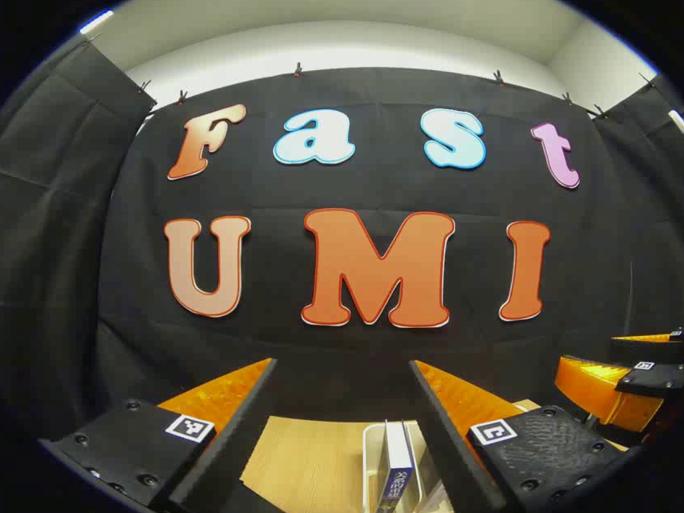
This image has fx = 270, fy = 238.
the surface at (180,218) to the surface at (343,208) straight line - 51.3 centimeters.
camera-to-surface at (343,208) distance - 65.6 centimeters.
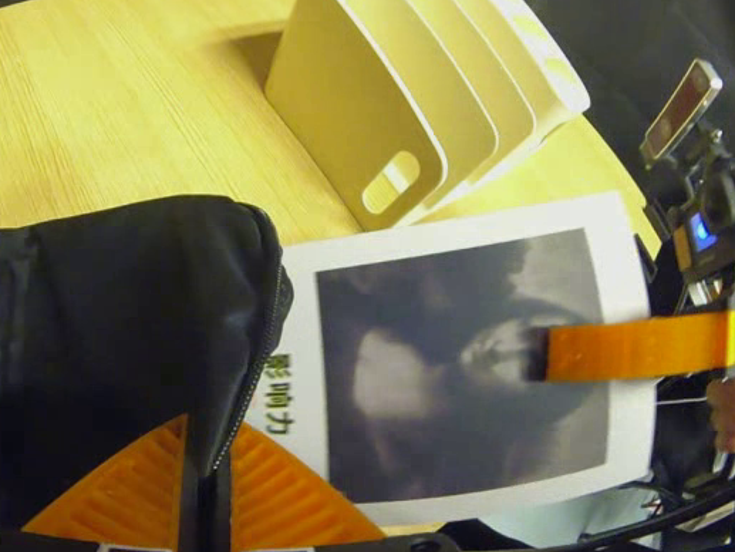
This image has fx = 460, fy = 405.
the surface at (6,475) to the wooden table @ (93,96) straight line - 38.1 centimeters.
camera-to-wooden table @ (93,96) distance - 34.0 centimeters.
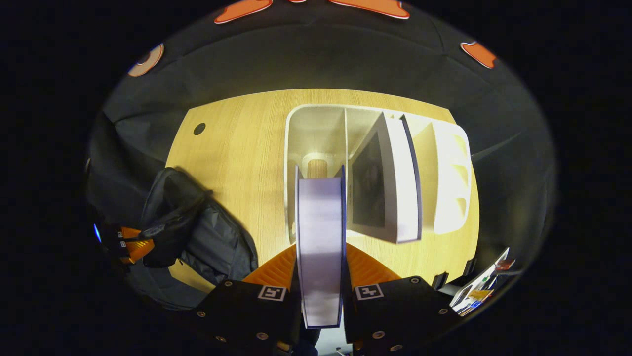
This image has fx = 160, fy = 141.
the bookshelf @ (316,129) to the schoolbag @ (213,242) straight line - 40.4 centimeters.
camera-to-schoolbag @ (213,242) distance - 32.6 centimeters.
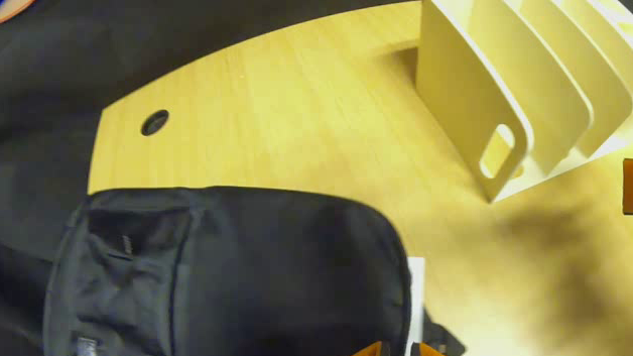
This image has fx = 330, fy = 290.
the surface at (275,184) to the schoolbag @ (228,298) straight line - 15.7 centimeters.
camera-to-schoolbag @ (228,298) distance - 28.7 centimeters.
